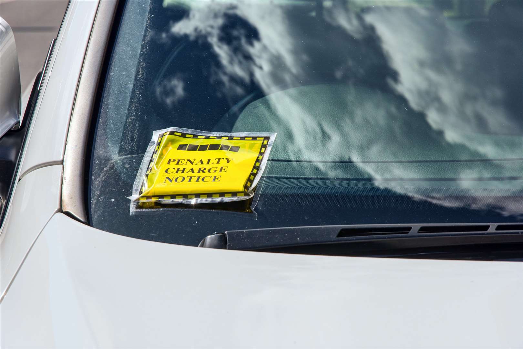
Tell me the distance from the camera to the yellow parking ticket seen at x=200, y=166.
85.8 centimeters.
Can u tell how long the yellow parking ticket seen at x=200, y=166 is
16.0 centimeters.
